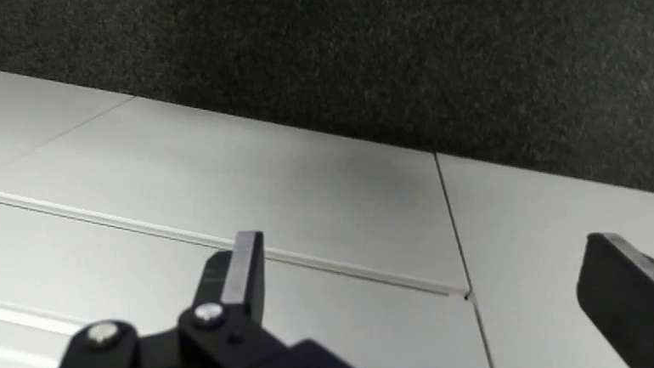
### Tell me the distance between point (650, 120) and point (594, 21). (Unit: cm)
22.3 cm

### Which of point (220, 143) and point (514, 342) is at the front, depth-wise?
Point (514, 342)

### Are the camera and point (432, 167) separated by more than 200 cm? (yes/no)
No

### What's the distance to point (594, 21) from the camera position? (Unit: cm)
114.1 cm

